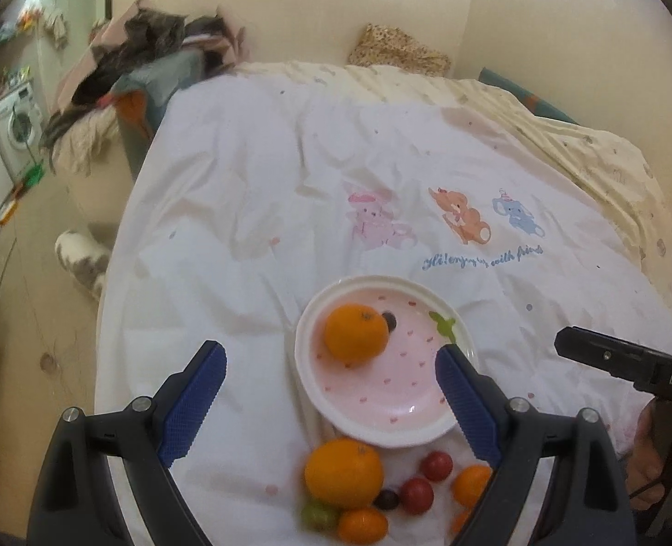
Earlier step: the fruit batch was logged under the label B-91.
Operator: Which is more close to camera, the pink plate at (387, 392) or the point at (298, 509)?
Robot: point at (298, 509)
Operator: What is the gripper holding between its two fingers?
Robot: Nothing, the gripper is empty
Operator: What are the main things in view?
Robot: Plate, assorted fruit, printed cloth, gripper, pile of clothes, washing machine
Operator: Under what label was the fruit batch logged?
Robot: The fruit batch was logged under the label B-91.
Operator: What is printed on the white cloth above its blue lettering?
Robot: Pink, orange and blue cartoon animals
